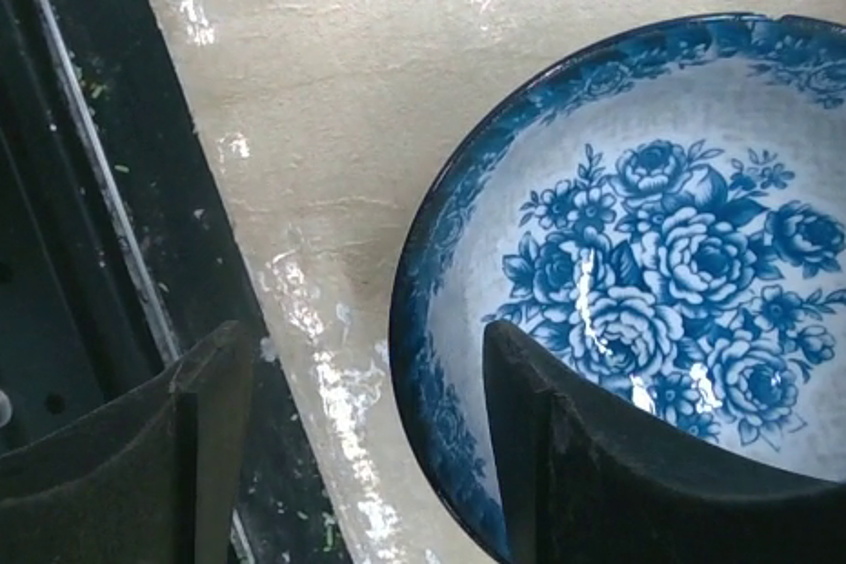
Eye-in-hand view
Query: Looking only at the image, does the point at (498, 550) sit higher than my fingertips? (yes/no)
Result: No.
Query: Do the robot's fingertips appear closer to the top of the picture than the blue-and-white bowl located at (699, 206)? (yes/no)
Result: No.
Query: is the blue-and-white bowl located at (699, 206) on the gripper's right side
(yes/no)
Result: Yes
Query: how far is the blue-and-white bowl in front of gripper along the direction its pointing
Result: About 32 mm.
